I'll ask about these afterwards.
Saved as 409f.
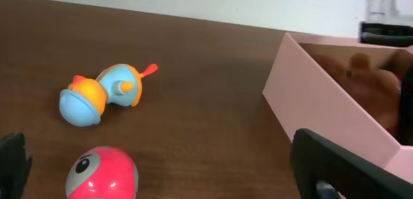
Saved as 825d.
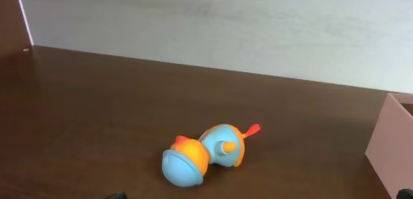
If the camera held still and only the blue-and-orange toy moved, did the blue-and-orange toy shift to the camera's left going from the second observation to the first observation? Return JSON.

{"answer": "yes"}

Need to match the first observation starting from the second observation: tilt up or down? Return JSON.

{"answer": "down"}

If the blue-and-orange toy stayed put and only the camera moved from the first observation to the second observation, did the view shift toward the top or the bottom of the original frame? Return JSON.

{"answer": "the top"}

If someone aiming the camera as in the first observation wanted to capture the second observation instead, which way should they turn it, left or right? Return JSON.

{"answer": "left"}

